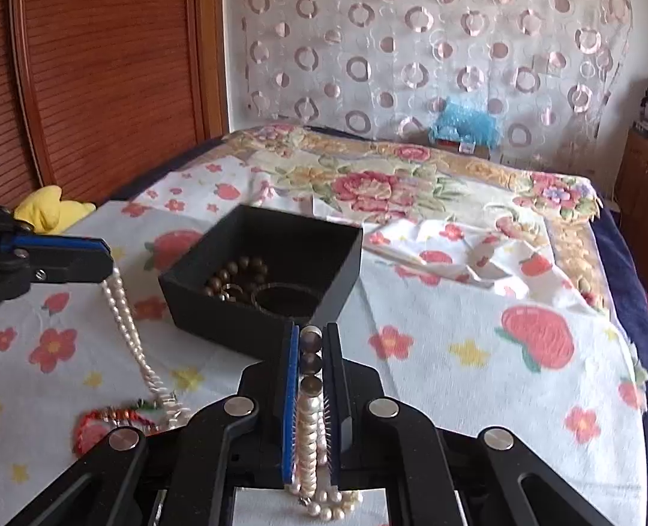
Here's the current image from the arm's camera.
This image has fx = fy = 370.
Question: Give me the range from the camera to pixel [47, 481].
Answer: About 0.167 metres

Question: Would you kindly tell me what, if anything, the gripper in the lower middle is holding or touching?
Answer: The gripper appears to be holding a string of shiny, round, pearl-like beads between its jaws.

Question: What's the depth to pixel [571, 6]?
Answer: About 1.200 metres

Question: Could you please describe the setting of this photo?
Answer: It looks like a bedroom, with the items resting on a bed covered in floral and strawberry-patterned fabric.

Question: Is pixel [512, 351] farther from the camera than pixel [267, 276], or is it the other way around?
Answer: Pixel [267, 276]

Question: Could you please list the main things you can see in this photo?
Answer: I can see a black open box with jewelry inside, strands of pearl-like beads, colorful bracelets, a yellow cloth-like item, a blue package, patterned fabrics, a curtain, a wooden sliding door and black gripper parts.

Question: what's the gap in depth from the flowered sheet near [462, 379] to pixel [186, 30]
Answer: About 0.813 metres

